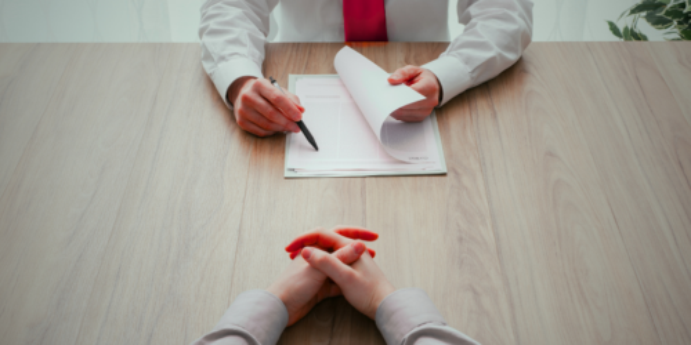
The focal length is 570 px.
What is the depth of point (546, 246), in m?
0.662
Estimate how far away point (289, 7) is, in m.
1.022
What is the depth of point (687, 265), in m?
0.648
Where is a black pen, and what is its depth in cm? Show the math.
Pixel: (300, 122)
Edges: (271, 77), (317, 149)
Size in the image = √((317 − 271)² + (149 − 77)²) = 85 px
Physical size ≈ 11.4 cm
Distance = focal length × physical size ÷ size in the image = 570 × 11.4 ÷ 85 = 76.4 cm
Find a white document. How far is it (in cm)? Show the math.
Pixel: (360, 126)
Edges: (290, 90), (442, 152)
Size in the image = √((442 − 290)² + (152 − 90)²) = 164 px
Physical size ≈ 22.4 cm
Distance = focal length × physical size ÷ size in the image = 570 × 22.4 ÷ 164 = 77.9 cm
